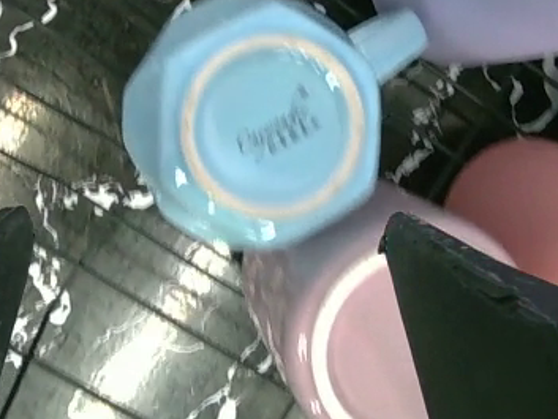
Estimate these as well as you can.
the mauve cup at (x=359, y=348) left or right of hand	Right.
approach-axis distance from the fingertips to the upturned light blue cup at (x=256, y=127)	2.6 centimeters.
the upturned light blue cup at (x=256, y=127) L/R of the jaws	Right.
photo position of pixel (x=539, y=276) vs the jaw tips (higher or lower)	Lower.
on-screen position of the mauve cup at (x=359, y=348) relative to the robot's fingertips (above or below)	Below.
